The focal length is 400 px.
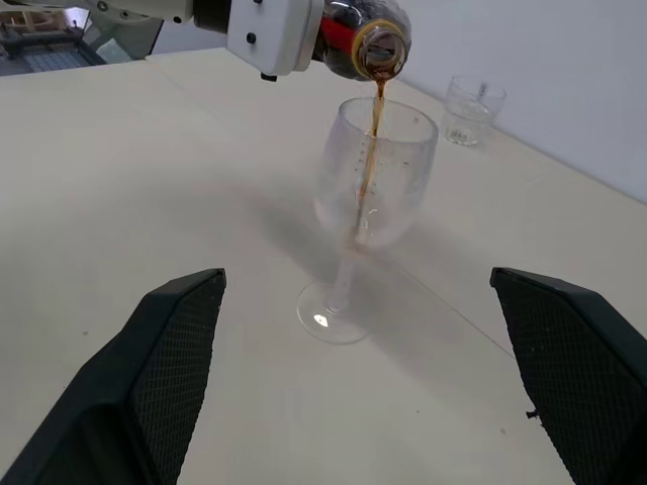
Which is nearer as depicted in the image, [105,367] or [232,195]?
[105,367]

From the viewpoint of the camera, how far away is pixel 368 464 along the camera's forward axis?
263mm

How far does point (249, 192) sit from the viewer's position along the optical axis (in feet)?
1.511

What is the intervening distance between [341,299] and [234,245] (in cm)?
12.2

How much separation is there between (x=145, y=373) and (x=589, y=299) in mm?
79

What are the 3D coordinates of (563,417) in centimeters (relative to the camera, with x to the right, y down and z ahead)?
(4.6, 3.3, 7.4)

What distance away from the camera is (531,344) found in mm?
85

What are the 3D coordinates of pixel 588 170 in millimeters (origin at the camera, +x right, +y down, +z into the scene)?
(429, -110, 625)

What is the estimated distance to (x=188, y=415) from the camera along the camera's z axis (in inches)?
3.00

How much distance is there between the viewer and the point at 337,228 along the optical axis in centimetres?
27.0

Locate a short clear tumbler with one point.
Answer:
(469, 110)

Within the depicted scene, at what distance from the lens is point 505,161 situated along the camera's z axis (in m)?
0.612

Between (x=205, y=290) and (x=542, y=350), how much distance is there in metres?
0.072

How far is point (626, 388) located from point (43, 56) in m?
1.222

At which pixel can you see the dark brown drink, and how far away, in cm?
(379, 99), 24.7 cm

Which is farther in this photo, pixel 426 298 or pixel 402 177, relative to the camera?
pixel 426 298

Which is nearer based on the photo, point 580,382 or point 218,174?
point 580,382

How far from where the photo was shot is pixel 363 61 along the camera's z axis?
0.745ft

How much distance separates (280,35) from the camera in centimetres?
20.8
